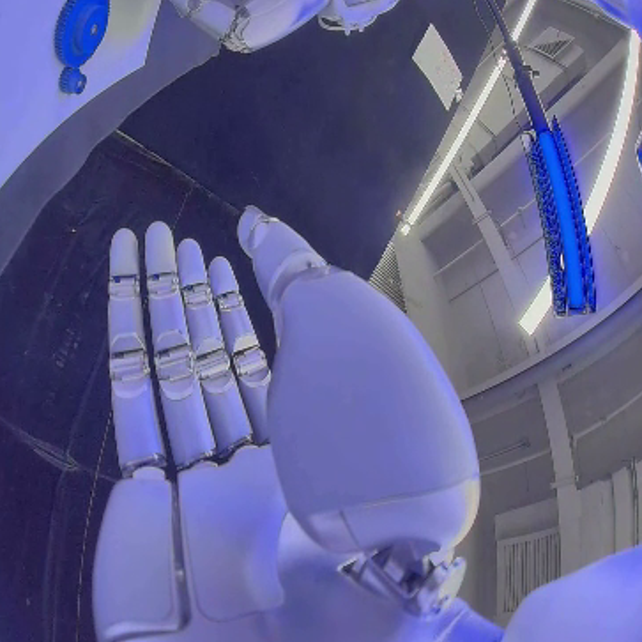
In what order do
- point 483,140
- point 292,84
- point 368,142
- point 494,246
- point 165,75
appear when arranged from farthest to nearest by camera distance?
point 483,140 → point 494,246 → point 368,142 → point 292,84 → point 165,75

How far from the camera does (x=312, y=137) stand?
31.34 inches

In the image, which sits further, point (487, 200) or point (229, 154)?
point (487, 200)

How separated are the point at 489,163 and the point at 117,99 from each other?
338.3 cm

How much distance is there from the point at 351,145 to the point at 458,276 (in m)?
2.286

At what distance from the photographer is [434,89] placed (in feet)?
2.687

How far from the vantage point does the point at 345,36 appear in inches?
24.84

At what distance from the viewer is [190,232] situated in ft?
2.302

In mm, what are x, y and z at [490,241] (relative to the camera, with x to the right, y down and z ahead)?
(1666, -586, 1939)

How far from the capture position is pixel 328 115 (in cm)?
77.2

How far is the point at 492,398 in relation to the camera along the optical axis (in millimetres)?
1864

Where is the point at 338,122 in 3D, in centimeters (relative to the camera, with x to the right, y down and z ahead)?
(8.0, -61.6, 79.6)

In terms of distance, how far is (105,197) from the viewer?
50.8 cm

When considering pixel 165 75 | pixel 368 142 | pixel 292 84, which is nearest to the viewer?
pixel 165 75

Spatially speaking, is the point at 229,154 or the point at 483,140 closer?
the point at 229,154

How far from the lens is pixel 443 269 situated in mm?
2685

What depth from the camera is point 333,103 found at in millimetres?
753

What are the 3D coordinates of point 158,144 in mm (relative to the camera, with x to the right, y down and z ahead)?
(-572, -500, 617)

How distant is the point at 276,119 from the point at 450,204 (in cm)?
267.1

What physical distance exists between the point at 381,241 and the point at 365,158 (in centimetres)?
34.0

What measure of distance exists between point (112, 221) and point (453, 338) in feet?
9.705

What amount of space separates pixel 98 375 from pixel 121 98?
21.52 inches

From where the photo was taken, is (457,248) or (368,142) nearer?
(368,142)
